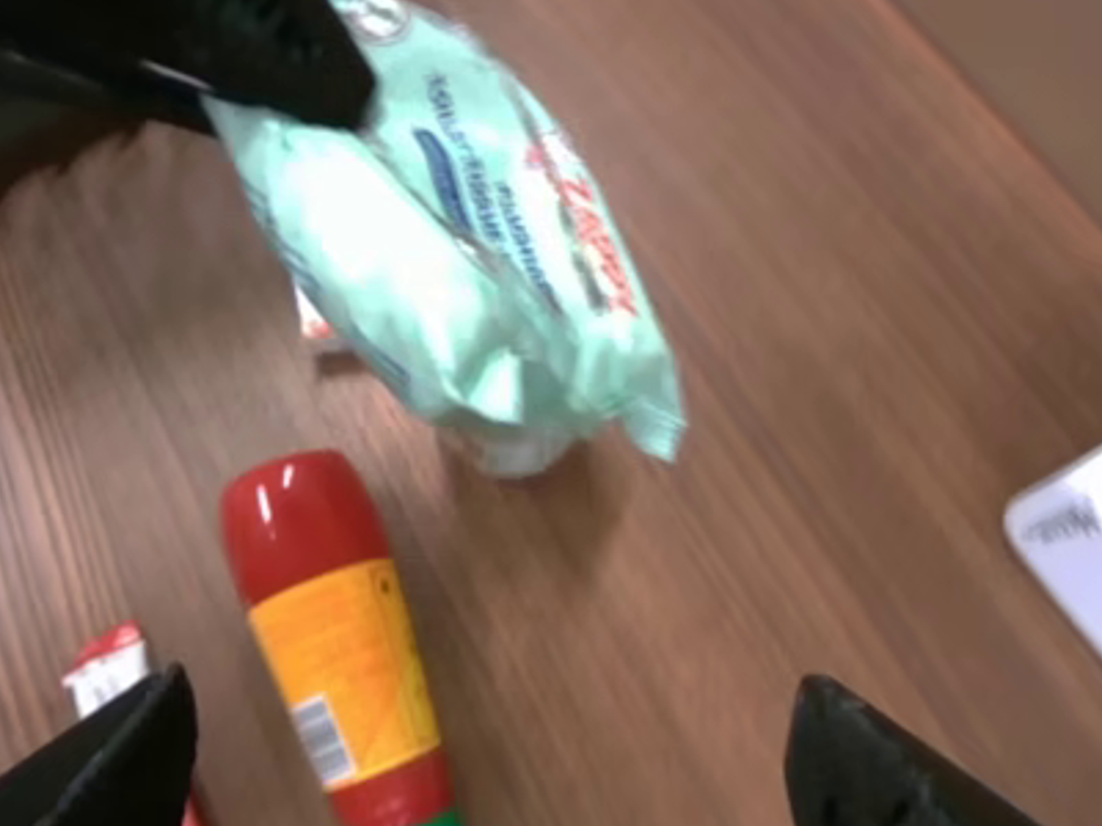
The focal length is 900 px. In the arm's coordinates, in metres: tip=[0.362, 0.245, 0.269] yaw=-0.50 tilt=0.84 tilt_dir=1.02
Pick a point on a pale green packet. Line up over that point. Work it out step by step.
Pale green packet: at (433, 218)
Spot straight below the gripper: (452, 759)
Gap right in the image ≈ -0.008 m
Gap up in the image ≈ 0.084 m
Image right, in the arm's axes = (cos(yaw), sin(yaw)) = (cos(-0.50), sin(-0.50)) = (0.878, -0.479)
Image up, in the arm's axes = (-sin(yaw), cos(yaw)) = (0.479, 0.878)
Move = gap right × image right + gap up × image up = -0.008 × (0.878, -0.479) + 0.084 × (0.479, 0.878) = (0.033, 0.078) m
Target = tip + move = (0.362, 0.245) + (0.033, 0.078) = (0.395, 0.323) m
Distance to move = √(0.033² + 0.078²) = 0.085 m
Lined up already (within 0.02 m)? 0.085 ≥ 0.02, so no
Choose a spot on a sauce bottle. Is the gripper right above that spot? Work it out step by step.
Sauce bottle: at (307, 543)
Spot straight below the gripper: (452, 759)
Gap right in the image ≈ -0.055 m
Gap up in the image ≈ 0.072 m
Image right, in the arm's axes = (cos(yaw), sin(yaw)) = (cos(-0.50), sin(-0.50)) = (0.878, -0.479)
Image up, in the arm's axes = (-sin(yaw), cos(yaw)) = (0.479, 0.878)
Move = gap right × image right + gap up × image up = -0.055 × (0.878, -0.479) + 0.072 × (0.479, 0.878) = (-0.014, 0.090) m
Target = tip + move = (0.362, 0.245) + (-0.014, 0.090) = (0.348, 0.335) m
Distance to move = √((-0.014)² + 0.090²) = 0.091 m
Lined up (within 0.02 m)? 0.091 ≥ 0.02, so no
